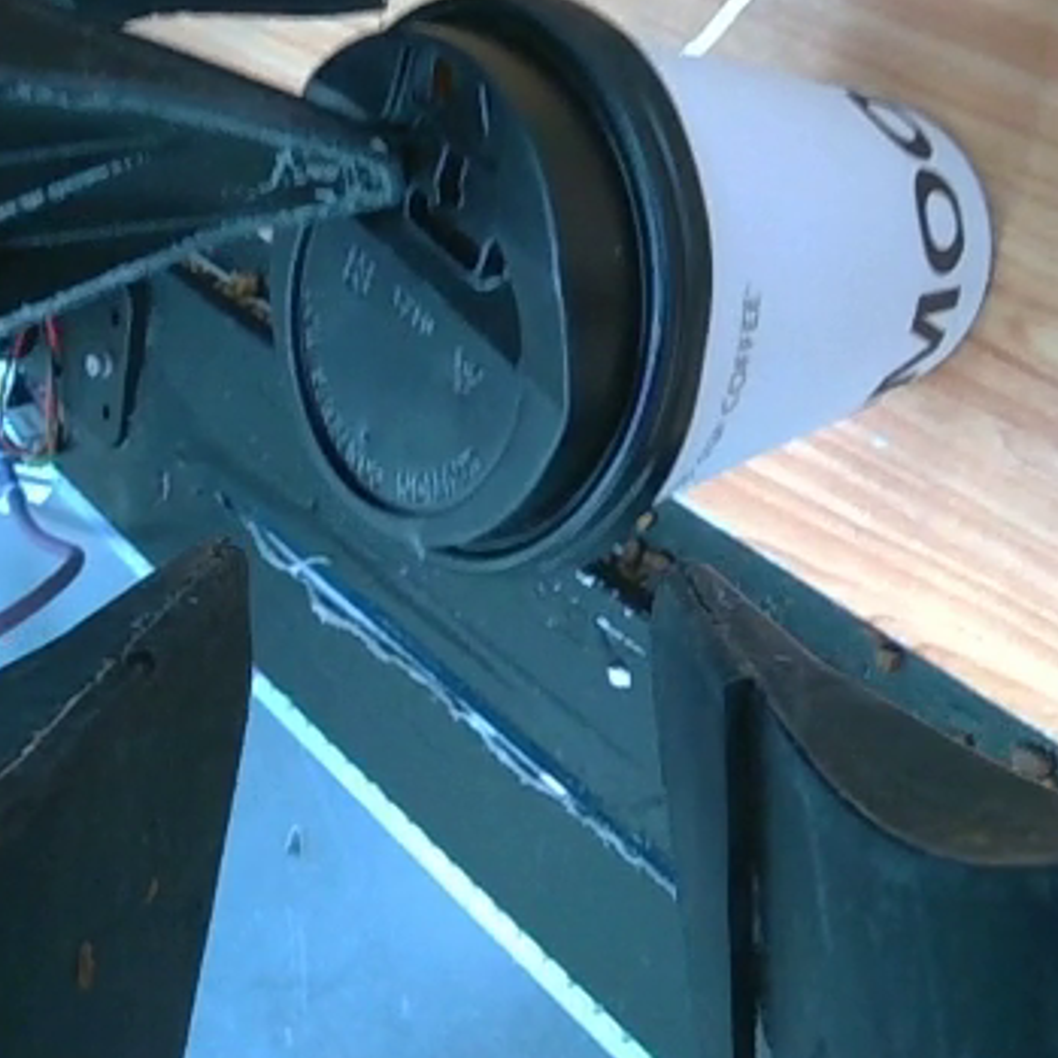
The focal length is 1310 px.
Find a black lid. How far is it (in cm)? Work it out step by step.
Pixel: (462, 304)
Edges: (434, 548), (495, 31)
Size in pixels = √((495 - 434)² + (548 - 31)²) = 521 px
Actual size ≈ 7.6 cm
Depth = focal length · actual size / size in pixels = 1310 · 7.6 / 521 = 19.1 cm
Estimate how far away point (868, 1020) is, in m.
0.061
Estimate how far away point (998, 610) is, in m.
0.266
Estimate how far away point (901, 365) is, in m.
0.236
